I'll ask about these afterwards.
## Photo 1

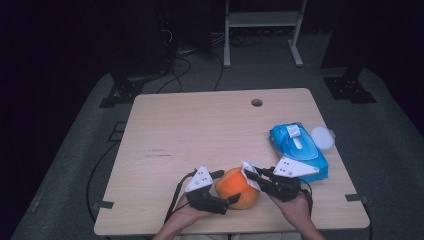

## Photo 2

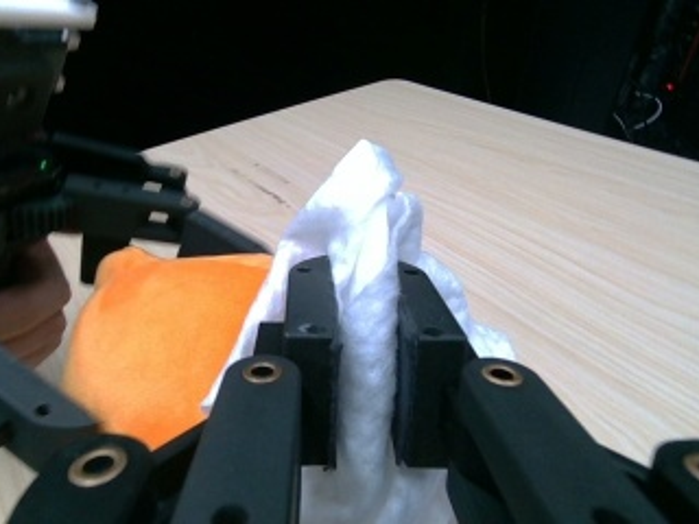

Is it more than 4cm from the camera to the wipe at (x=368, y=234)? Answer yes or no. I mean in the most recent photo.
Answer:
yes
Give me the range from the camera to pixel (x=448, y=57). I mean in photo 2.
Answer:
138cm
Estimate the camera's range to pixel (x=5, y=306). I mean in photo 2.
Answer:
16cm
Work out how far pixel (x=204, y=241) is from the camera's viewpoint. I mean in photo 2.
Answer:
18cm
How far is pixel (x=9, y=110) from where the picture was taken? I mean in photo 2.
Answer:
15cm
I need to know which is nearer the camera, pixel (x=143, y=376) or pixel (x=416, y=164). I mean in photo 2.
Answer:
pixel (x=143, y=376)
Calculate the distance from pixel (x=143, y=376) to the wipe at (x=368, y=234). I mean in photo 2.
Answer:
6cm
